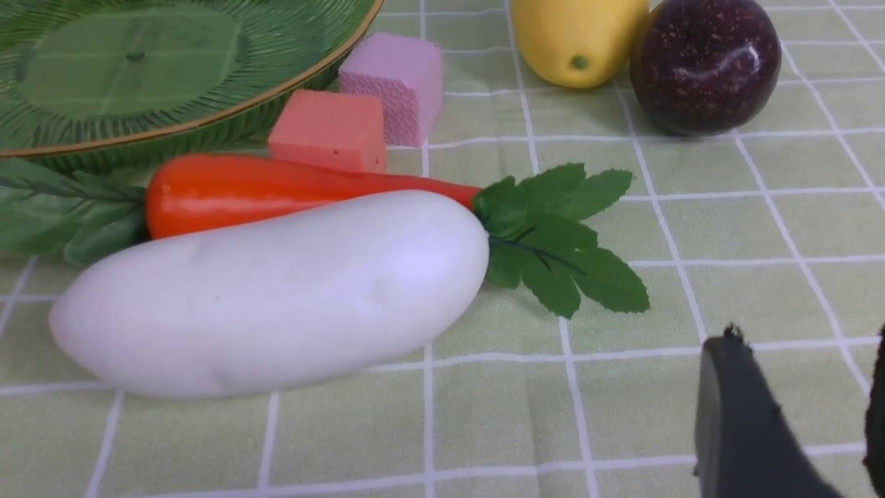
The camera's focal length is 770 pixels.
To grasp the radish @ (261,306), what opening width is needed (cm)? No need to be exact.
5 cm.
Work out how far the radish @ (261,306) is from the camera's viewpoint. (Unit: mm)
222 mm.
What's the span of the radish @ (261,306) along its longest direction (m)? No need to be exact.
0.13 m.
